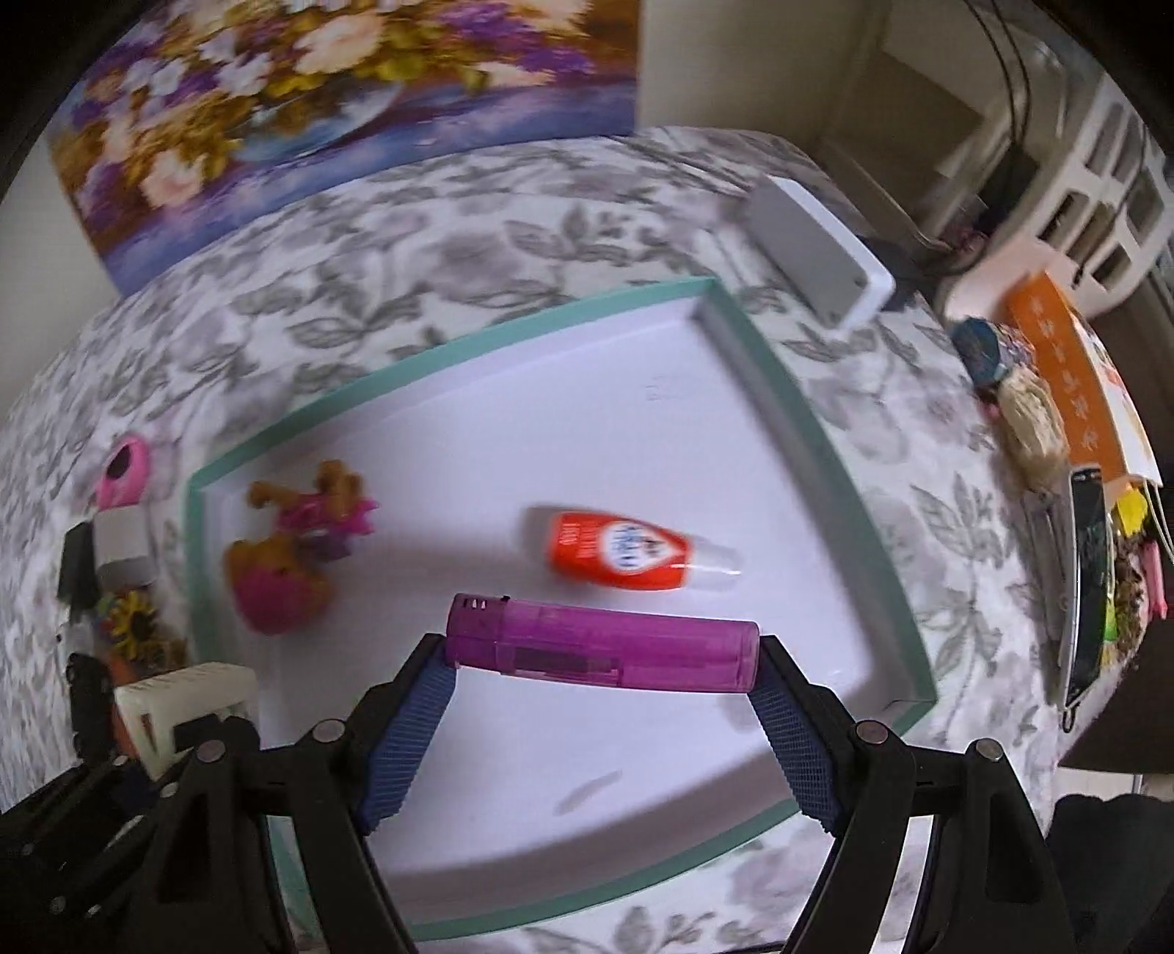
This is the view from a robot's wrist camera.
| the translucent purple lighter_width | 0.02 m. |
